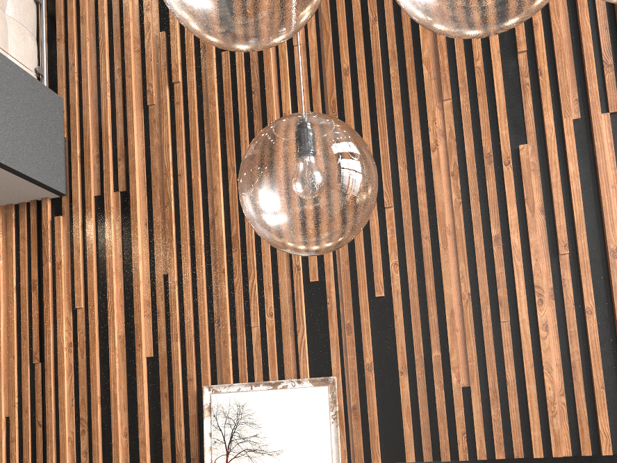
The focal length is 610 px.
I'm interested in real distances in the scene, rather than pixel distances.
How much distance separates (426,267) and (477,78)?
0.99m

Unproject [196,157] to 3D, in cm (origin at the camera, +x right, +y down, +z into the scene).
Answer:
(-63, -41, 352)

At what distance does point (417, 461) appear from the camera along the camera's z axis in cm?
298

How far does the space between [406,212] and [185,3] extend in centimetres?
248

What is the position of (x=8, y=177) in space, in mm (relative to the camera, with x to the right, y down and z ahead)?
(-1628, -287, 3366)

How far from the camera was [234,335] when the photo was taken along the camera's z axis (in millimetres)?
3246

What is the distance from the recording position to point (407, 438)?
9.48 feet

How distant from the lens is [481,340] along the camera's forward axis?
295 cm

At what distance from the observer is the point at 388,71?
3.40 metres

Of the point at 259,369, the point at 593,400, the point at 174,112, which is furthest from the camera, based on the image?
the point at 174,112

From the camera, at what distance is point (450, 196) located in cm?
315

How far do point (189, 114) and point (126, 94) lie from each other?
0.46 metres

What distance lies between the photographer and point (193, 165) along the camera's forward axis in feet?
11.5

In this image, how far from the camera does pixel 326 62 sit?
347 cm

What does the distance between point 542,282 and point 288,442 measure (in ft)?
4.83

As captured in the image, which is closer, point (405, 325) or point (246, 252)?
point (405, 325)

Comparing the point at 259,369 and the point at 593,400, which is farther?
the point at 259,369

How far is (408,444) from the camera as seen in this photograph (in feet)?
9.45

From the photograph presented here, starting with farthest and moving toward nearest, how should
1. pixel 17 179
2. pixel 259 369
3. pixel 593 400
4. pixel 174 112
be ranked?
pixel 174 112 > pixel 17 179 > pixel 259 369 > pixel 593 400

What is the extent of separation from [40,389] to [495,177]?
2.77m

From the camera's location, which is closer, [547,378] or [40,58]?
[547,378]

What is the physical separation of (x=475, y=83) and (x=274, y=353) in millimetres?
1728

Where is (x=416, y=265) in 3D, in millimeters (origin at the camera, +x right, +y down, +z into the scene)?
(549, 173, 3113)
